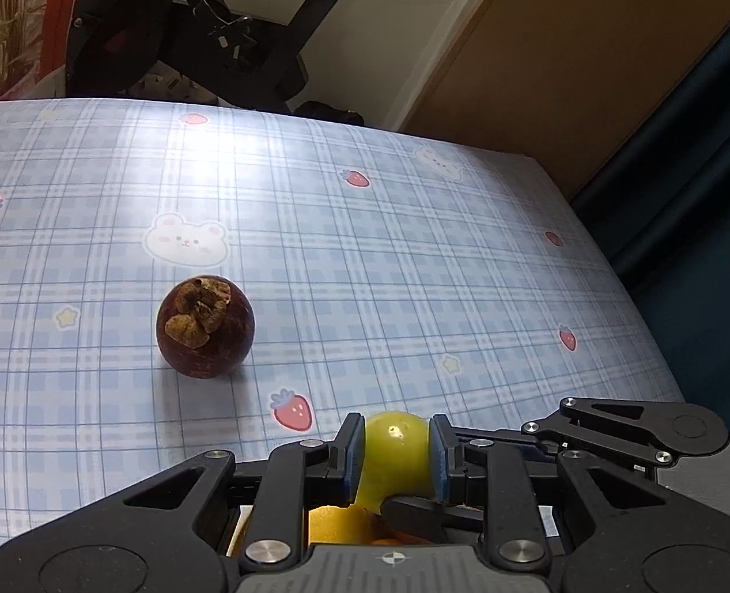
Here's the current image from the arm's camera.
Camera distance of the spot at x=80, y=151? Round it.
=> about 0.31 meters
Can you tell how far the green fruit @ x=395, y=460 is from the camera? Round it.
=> about 0.15 meters
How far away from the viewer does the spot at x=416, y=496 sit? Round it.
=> about 0.15 meters
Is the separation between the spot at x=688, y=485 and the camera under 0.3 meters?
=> yes
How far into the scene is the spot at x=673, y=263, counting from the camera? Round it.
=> about 0.52 meters
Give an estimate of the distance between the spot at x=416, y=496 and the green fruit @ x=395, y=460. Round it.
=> about 0.02 meters
